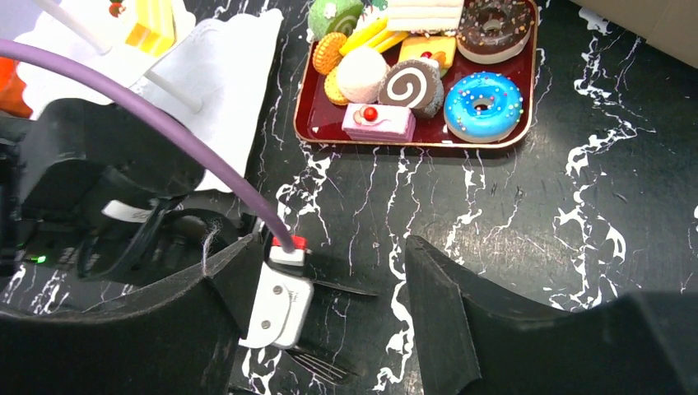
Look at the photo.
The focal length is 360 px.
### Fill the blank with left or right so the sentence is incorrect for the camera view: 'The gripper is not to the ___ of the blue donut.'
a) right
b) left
b) left

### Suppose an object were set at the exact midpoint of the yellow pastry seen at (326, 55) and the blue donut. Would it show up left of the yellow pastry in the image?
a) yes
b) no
b) no

